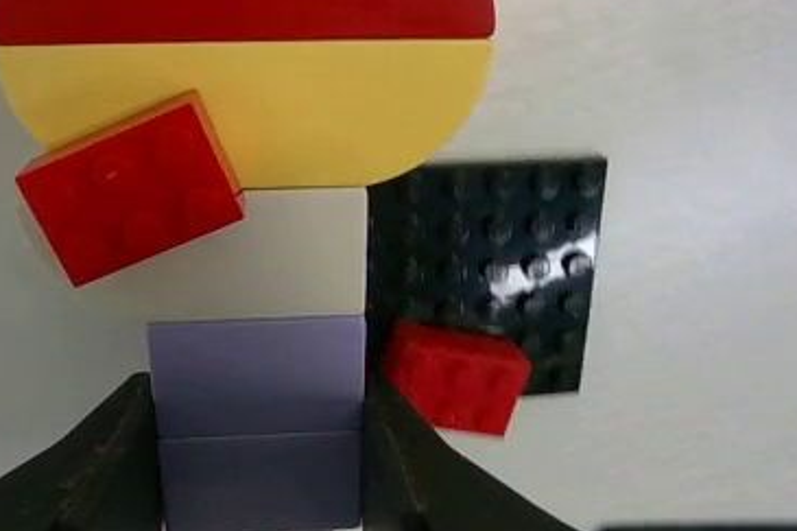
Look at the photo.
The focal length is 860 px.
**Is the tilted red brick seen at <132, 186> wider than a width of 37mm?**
no

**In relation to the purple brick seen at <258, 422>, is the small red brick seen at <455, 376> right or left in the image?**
right

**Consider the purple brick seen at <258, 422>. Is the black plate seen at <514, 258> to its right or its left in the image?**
right

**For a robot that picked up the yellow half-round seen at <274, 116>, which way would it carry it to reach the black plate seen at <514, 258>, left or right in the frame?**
right

